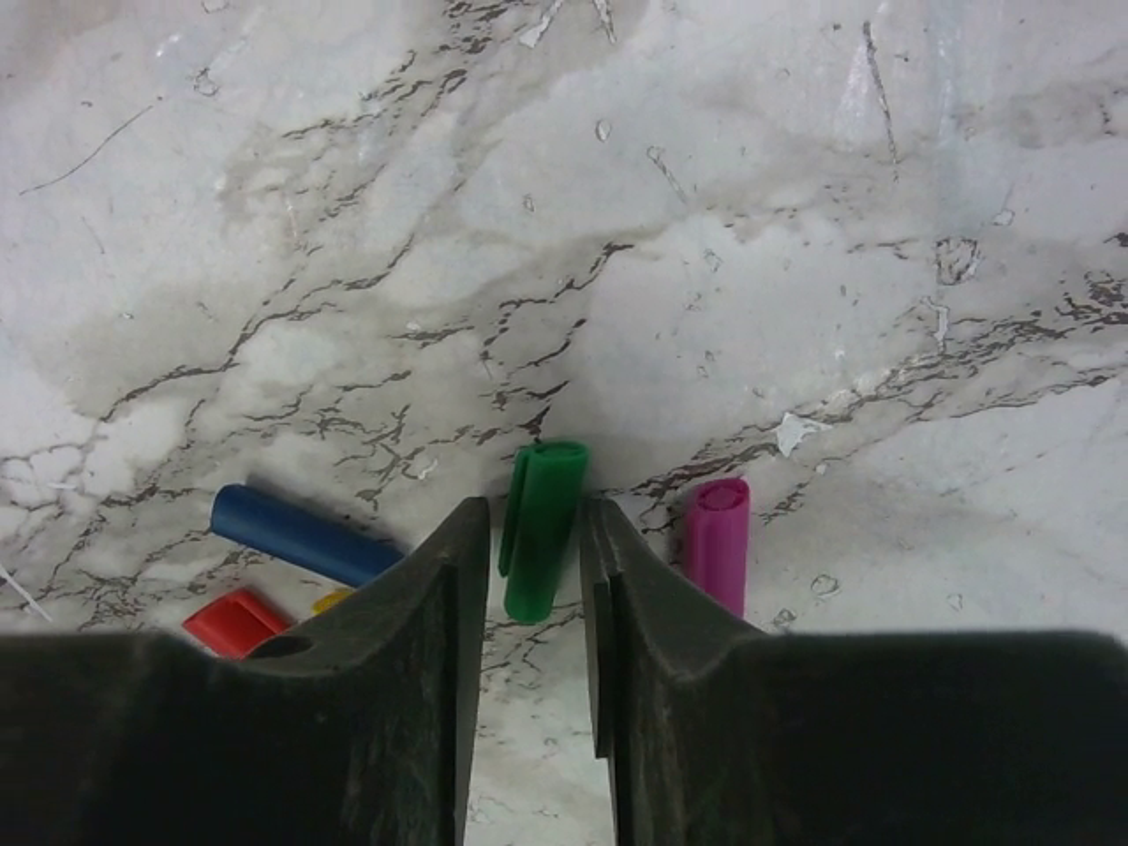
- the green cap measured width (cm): 1.4
